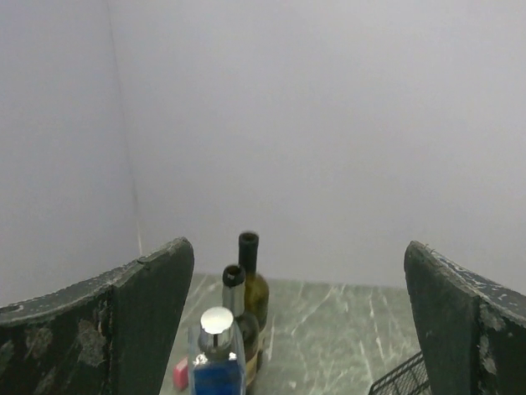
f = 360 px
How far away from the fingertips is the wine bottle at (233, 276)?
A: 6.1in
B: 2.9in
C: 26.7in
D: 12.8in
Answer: D: 12.8in
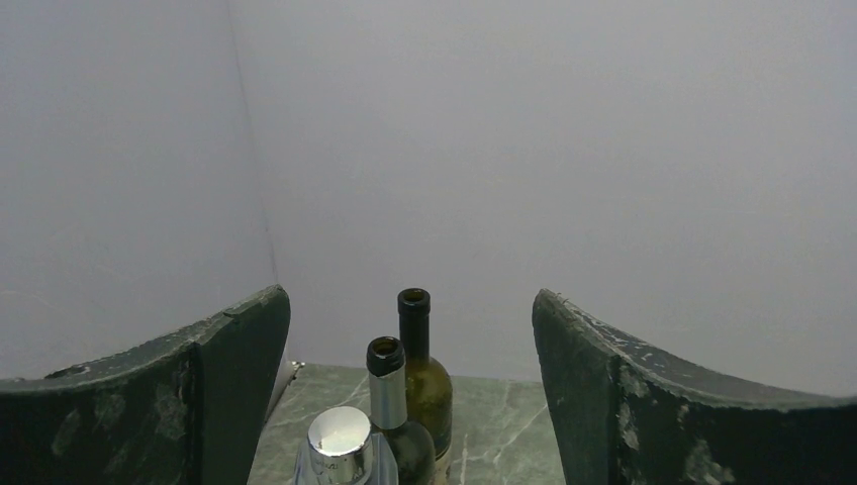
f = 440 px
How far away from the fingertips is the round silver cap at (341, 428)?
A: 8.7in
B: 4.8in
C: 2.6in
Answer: B: 4.8in
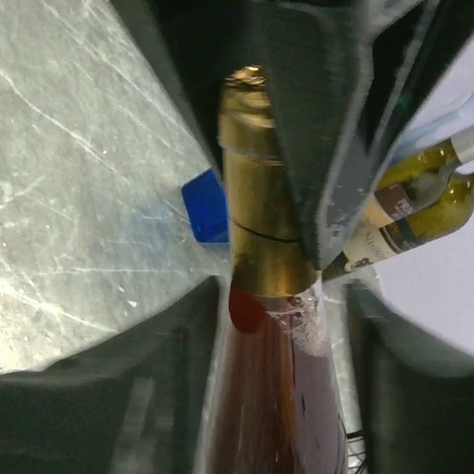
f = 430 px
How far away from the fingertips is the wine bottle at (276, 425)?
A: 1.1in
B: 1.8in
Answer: B: 1.8in
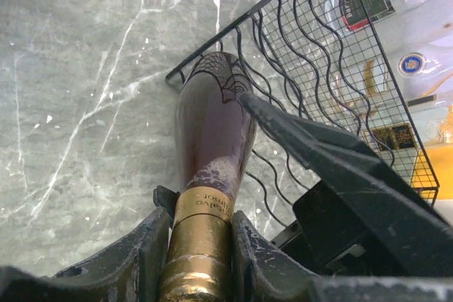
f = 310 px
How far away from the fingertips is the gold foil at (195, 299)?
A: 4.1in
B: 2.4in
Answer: A: 4.1in
